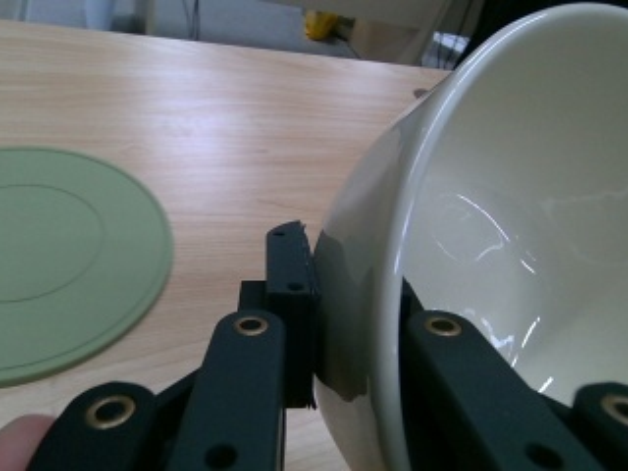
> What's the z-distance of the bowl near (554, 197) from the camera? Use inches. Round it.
approximately 6 inches
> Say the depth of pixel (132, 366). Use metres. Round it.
approximately 0.20 metres
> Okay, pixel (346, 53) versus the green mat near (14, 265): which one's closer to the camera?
the green mat near (14, 265)
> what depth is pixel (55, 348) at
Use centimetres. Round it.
approximately 19 centimetres
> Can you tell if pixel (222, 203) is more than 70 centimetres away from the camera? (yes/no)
no
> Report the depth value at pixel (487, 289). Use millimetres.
approximately 165 millimetres
